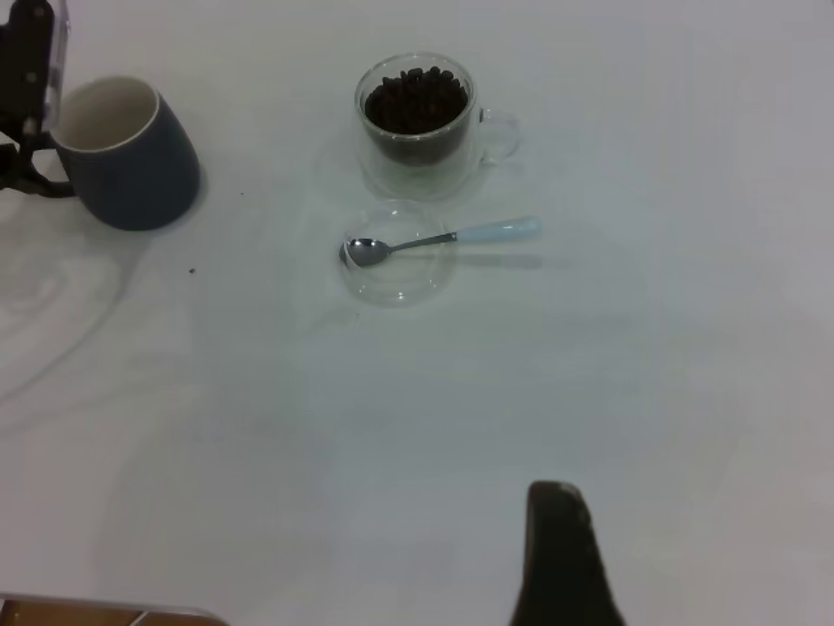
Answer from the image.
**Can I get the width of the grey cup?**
about 0.088 meters

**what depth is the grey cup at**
about 0.550 meters

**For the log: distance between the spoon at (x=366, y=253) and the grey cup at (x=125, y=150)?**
about 0.180 meters

